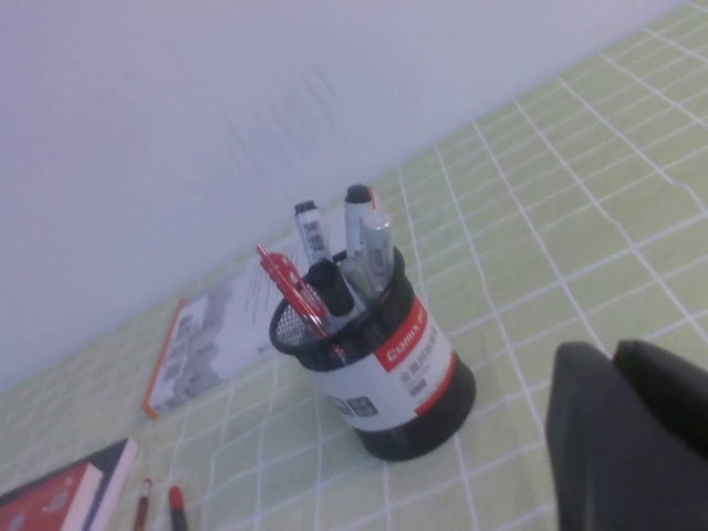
> Find the distance between the spot at pixel 551,19 and the camera. I need it in metres.
0.704m
> Find the distance between the spot at pixel 434,128 and the camera. I need it in metres.
0.762m
> Find the distance between the spot at pixel 91,300 and the camera. I need it in metres.
0.878m
> Find the distance between the spot at pixel 476,409 and the camera. I need it in metres.
0.393m
> Find the distance between the spot at pixel 420,454 and the camera. I need it in metres.
0.389m
> Find the distance between the spot at pixel 510,210 and the camera. I need it in metres.
0.550m
> How far off is the spot at pixel 357,64 from whoever took this picture (metres)?
0.729m
> Distance of the spot at pixel 91,300 relative to the spot at pixel 551,19 (metres)?
0.649m
